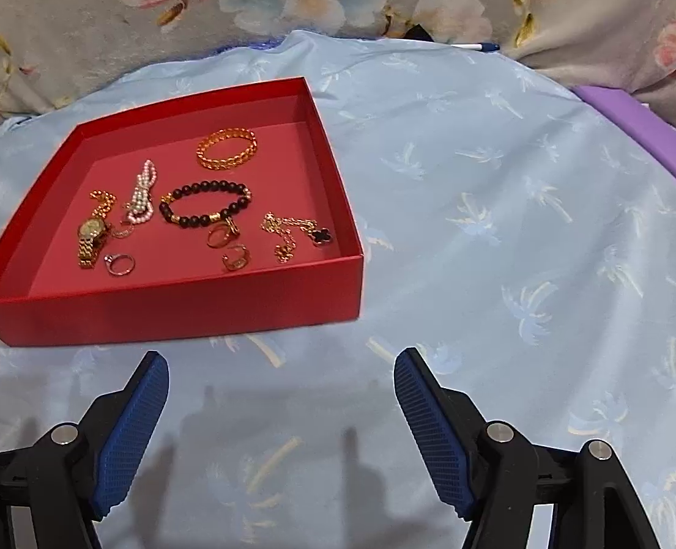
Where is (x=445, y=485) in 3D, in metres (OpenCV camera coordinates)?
(0.027, 0.050, 0.078)

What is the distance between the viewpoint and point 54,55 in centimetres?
37.4

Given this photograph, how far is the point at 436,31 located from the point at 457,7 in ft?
0.176

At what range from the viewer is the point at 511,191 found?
28.1 centimetres

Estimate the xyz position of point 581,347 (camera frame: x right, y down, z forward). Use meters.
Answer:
(0.146, 0.043, 0.189)

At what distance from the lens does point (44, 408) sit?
0.525ft

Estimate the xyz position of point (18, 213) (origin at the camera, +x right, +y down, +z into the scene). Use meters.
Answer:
(-0.235, -0.045, 0.206)

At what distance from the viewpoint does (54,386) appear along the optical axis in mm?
169

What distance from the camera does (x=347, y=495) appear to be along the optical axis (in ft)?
0.478

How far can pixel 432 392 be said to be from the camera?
0.095 meters

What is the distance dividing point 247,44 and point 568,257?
1.568ft

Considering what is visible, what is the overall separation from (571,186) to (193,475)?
0.360 metres

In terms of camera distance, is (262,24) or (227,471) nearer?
(227,471)

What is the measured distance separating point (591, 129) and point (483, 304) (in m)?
0.345

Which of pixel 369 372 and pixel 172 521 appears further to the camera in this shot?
pixel 369 372

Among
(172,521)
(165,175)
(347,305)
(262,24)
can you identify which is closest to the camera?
(172,521)

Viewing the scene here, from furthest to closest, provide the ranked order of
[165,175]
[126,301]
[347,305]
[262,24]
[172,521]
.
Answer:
[262,24] > [165,175] > [347,305] > [126,301] > [172,521]

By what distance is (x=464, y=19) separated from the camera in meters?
0.440

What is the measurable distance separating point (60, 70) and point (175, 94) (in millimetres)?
247

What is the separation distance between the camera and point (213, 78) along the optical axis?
1.266 feet

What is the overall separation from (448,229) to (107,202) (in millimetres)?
276

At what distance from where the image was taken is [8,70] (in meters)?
0.359

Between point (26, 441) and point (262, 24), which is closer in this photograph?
point (26, 441)
